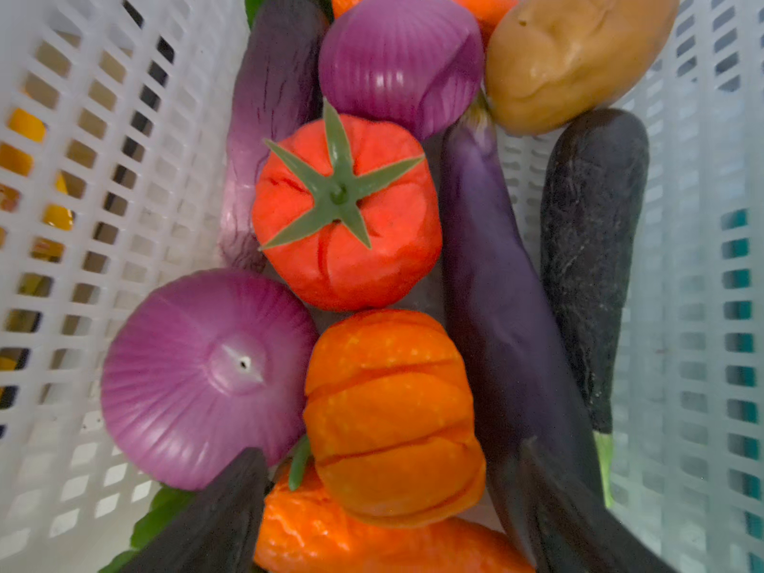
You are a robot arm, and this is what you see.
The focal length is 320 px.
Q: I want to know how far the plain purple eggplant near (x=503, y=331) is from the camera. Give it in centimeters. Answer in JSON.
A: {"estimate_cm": 12}
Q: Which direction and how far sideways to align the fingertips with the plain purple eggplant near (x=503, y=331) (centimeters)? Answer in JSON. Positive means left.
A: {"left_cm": -4}
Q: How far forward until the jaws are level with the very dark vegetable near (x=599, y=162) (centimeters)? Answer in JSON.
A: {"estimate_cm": 8}
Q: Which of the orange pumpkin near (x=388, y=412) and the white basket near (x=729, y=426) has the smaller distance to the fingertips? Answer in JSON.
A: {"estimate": "orange pumpkin"}
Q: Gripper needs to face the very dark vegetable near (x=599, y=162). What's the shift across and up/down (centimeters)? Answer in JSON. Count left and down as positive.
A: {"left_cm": -9, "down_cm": -7}
